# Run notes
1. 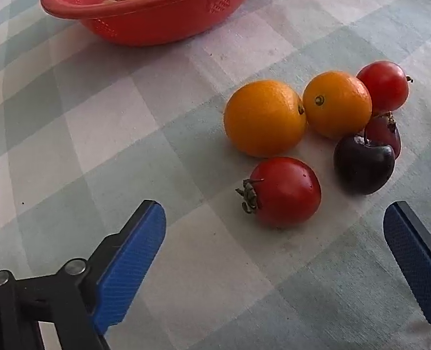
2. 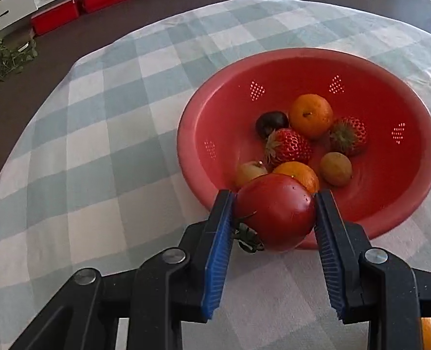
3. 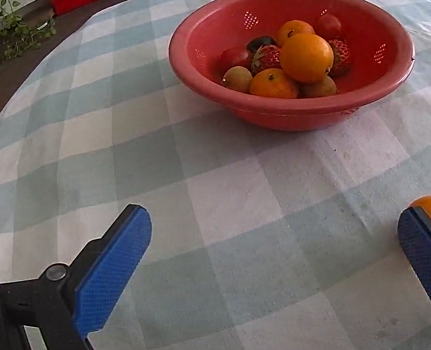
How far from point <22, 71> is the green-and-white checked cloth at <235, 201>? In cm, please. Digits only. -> 168.9
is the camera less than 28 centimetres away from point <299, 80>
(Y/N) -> Y
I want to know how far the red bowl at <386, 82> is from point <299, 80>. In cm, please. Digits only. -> 7.0
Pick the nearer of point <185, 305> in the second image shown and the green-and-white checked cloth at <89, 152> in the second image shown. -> point <185, 305> in the second image shown
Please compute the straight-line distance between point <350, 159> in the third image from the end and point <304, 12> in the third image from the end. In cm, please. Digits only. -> 14.5
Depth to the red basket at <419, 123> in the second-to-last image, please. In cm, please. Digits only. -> 18.7
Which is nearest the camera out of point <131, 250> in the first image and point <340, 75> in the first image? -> point <131, 250> in the first image
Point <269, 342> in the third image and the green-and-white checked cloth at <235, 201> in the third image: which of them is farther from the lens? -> green-and-white checked cloth at <235, 201> in the third image
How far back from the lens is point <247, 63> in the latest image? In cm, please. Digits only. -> 24.9
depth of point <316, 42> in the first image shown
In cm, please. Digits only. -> 18.9
